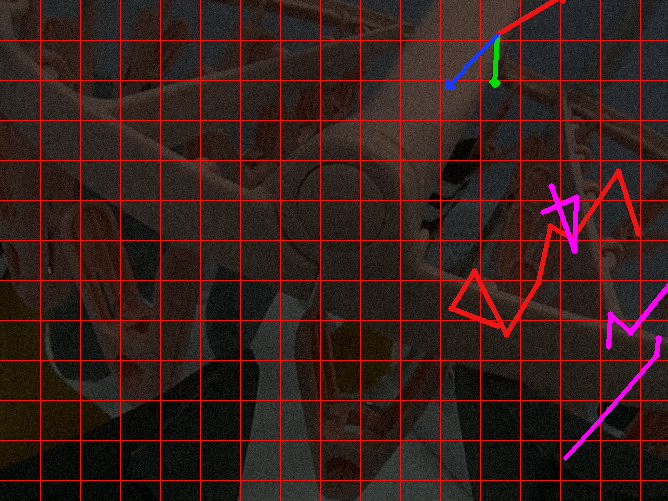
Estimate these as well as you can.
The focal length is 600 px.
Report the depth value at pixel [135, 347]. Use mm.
Roughly 152 mm
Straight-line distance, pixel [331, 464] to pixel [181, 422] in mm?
Roughly 65 mm
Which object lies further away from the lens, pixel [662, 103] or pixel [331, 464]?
Pixel [662, 103]
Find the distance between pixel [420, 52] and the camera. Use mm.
Roughly 151 mm
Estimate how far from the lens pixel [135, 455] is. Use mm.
Roughly 82 mm
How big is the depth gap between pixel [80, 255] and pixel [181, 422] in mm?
Roughly 58 mm
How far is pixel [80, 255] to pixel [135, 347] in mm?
Roughly 27 mm
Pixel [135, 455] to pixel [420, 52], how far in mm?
Roughly 115 mm
